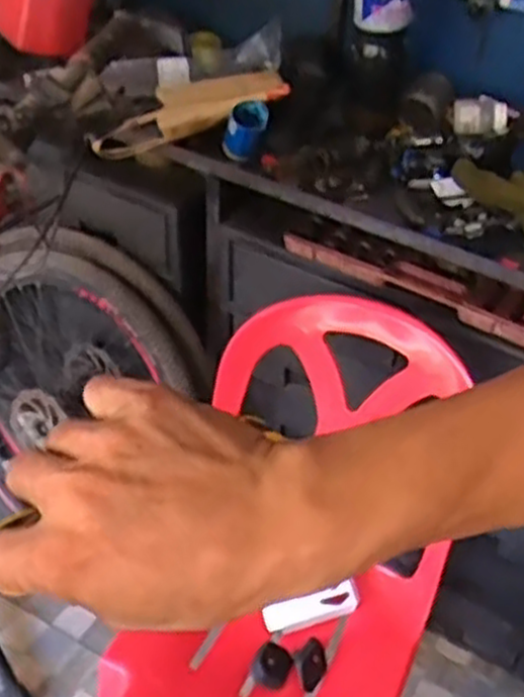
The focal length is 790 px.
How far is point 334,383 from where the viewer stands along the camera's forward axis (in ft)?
3.71

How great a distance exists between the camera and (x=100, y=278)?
1.37m

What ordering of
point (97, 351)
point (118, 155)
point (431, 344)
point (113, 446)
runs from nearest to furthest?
1. point (113, 446)
2. point (431, 344)
3. point (118, 155)
4. point (97, 351)

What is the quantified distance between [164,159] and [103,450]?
1.00m

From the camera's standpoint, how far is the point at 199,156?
117.5 cm

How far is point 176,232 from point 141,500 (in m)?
1.07

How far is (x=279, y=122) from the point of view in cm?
134.5

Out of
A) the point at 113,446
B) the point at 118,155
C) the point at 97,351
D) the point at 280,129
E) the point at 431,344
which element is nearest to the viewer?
the point at 113,446

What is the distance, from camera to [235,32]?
1.59 metres

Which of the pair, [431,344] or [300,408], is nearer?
[431,344]

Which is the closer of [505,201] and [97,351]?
[505,201]

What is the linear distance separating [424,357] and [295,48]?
29.84 inches

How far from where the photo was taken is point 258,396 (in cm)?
146.4

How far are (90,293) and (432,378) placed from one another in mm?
636

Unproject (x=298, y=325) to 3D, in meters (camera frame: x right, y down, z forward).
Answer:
(0.054, -0.033, 1.128)

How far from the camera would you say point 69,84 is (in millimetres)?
858

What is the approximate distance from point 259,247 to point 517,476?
0.97 metres

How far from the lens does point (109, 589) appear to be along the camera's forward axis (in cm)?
29.9

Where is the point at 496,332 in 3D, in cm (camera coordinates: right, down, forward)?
(32.6, -2.2, 107.1)

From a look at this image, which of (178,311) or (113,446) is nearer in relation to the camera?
(113,446)

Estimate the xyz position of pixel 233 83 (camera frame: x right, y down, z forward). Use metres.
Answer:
(-0.045, -0.419, 1.237)

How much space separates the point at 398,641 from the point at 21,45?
3.776ft

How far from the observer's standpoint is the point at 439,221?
1.12 meters
